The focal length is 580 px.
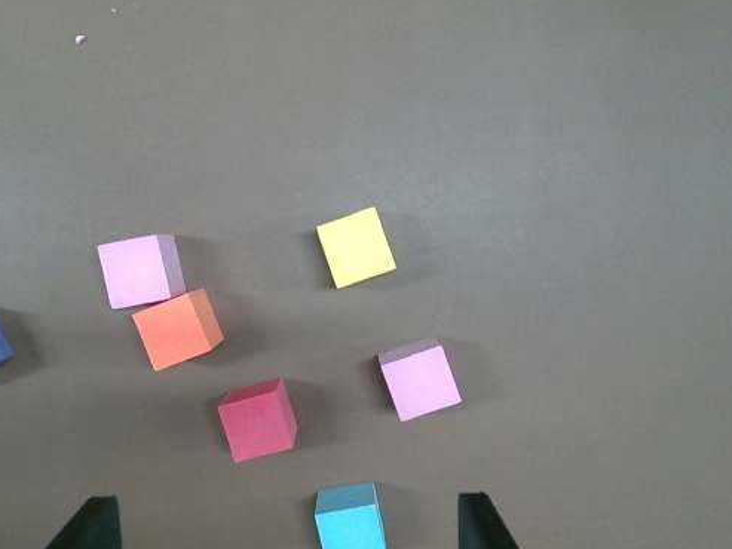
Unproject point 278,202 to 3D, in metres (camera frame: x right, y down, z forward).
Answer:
(-0.092, -0.075, 0.596)

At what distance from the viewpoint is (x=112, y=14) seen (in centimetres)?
57.9

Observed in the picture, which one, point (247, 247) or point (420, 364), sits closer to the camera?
point (420, 364)

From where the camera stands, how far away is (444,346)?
0.606 metres

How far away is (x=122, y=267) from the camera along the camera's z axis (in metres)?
0.535

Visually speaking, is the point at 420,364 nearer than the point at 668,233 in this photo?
Yes

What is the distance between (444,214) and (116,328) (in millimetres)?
367

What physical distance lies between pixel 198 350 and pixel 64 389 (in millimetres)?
184

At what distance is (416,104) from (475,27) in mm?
96

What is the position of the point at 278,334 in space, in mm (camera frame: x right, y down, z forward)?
(-93, 64, 603)

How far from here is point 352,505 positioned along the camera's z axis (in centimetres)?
56.2

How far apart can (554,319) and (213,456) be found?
39.0cm

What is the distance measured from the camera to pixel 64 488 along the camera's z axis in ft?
1.974

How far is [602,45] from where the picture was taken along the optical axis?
596 millimetres

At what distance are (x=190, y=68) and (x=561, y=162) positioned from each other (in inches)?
15.41

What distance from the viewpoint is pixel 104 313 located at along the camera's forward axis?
1.955 ft

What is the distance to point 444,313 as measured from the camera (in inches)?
23.81

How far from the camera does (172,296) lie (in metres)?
0.545

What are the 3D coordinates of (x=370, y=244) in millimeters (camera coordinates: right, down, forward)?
(3, -28, 544)

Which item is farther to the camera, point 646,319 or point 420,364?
point 646,319

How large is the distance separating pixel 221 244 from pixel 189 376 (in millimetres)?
146
